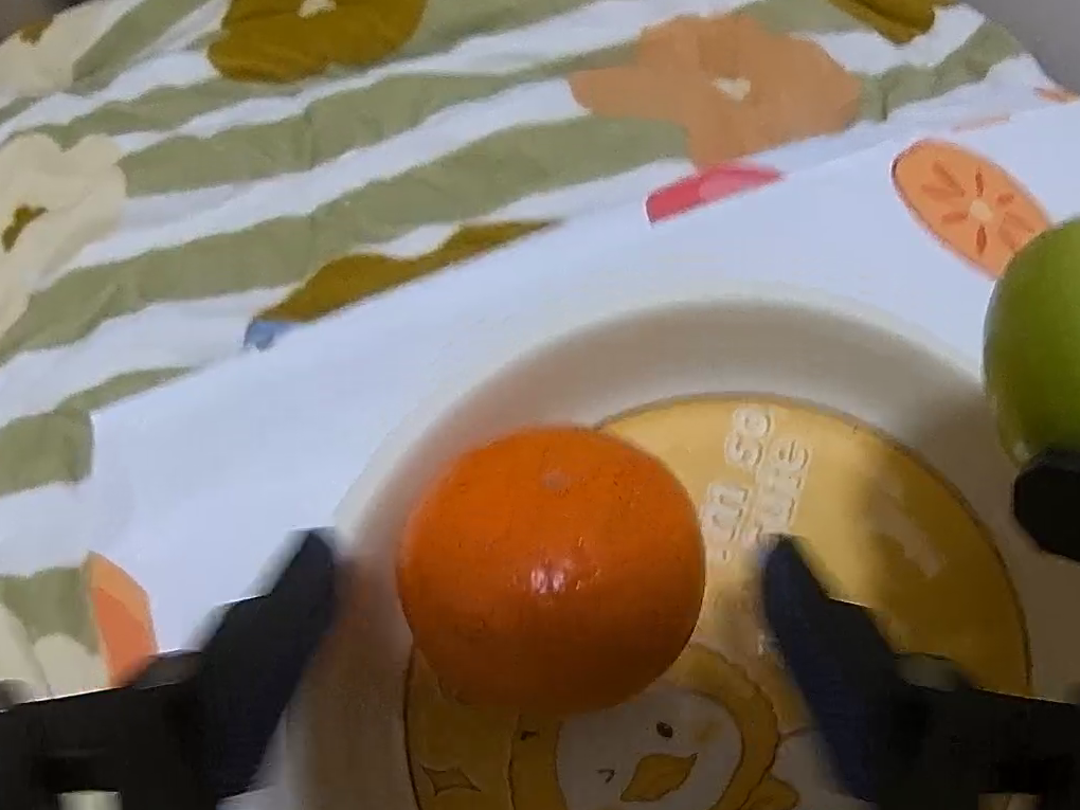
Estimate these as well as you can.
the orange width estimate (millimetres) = 56
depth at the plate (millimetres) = 145
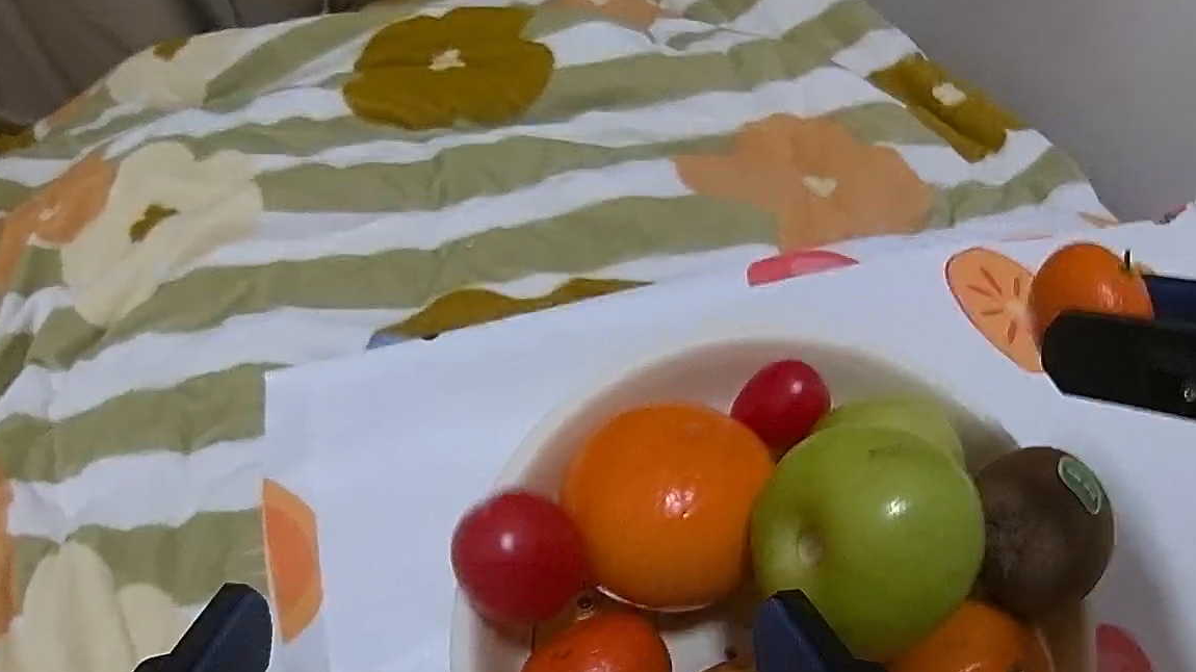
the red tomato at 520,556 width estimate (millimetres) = 30
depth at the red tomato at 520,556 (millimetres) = 142
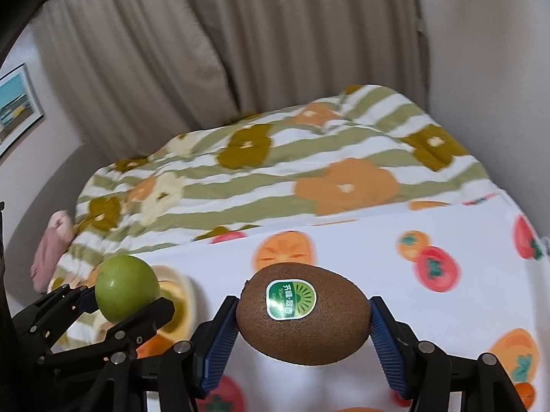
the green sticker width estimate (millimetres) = 21
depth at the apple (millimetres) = 119
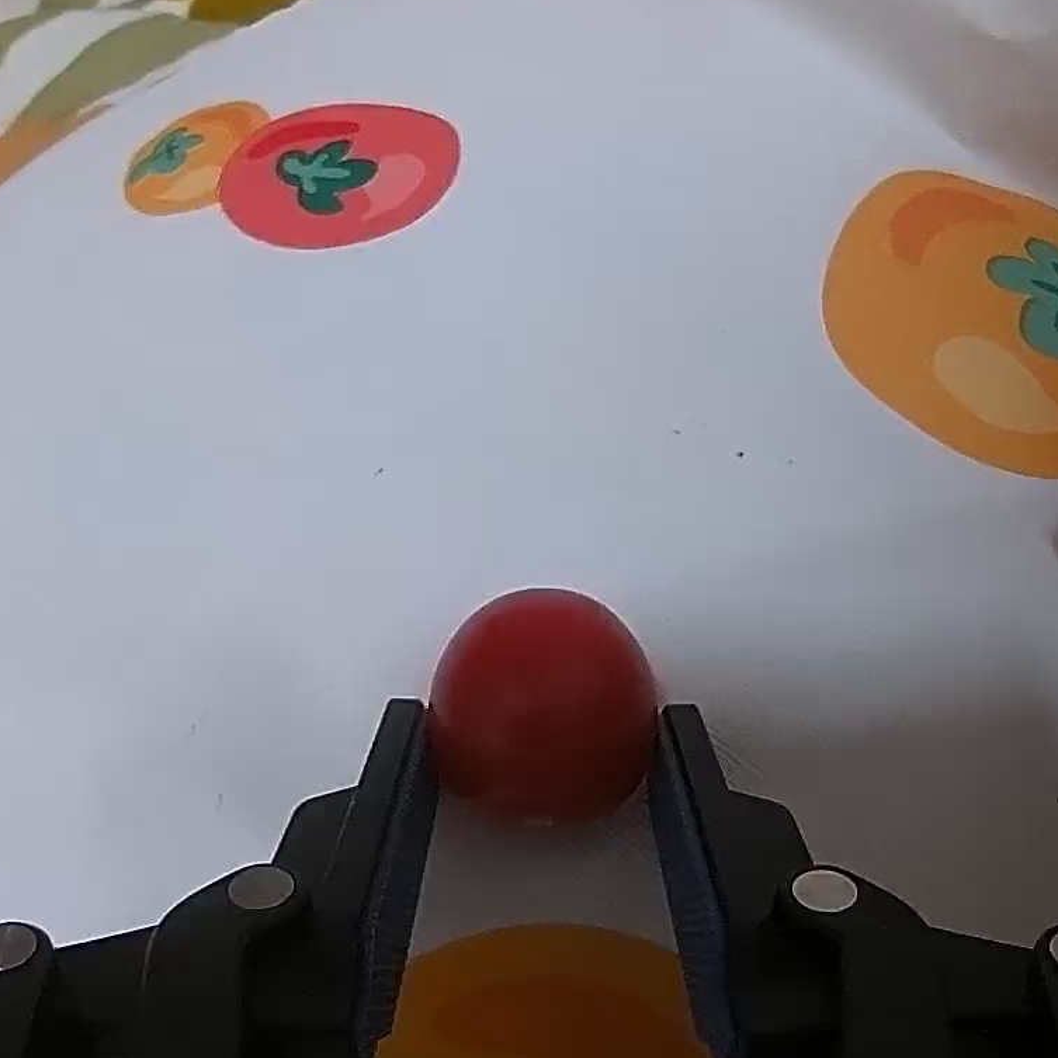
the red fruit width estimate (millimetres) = 31
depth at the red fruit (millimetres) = 106
